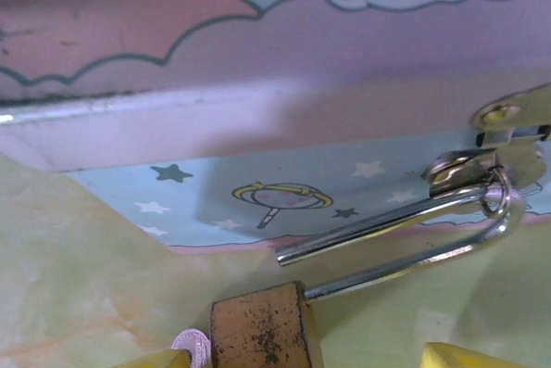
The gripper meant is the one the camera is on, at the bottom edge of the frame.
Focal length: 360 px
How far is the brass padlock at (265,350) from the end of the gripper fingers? ~1.3 centimetres
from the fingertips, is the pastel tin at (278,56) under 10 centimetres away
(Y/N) Y
